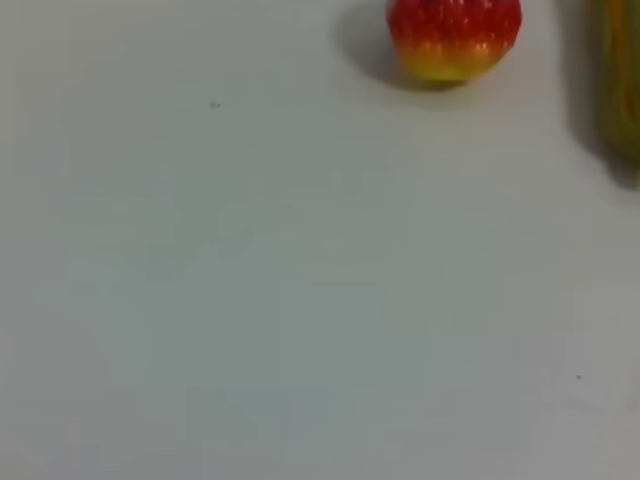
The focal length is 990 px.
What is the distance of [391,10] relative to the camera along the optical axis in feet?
1.693

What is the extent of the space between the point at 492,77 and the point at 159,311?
230 millimetres

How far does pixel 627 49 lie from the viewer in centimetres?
50.5

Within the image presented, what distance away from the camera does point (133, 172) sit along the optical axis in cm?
47.7

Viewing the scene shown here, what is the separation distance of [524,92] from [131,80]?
0.208 m

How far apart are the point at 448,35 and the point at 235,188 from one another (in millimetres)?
131

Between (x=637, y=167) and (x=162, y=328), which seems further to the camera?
(x=637, y=167)

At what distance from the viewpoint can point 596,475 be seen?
0.386m

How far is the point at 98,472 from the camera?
373 millimetres

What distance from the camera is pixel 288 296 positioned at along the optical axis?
17.06 inches

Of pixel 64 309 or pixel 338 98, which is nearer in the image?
pixel 64 309

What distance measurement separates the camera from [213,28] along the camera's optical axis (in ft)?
1.817

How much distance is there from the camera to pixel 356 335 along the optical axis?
1.385ft

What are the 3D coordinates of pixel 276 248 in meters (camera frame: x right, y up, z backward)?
(-0.020, -0.004, -0.451)

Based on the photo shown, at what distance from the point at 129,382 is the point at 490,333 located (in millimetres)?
153

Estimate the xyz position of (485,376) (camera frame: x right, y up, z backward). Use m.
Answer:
(0.068, -0.056, -0.413)
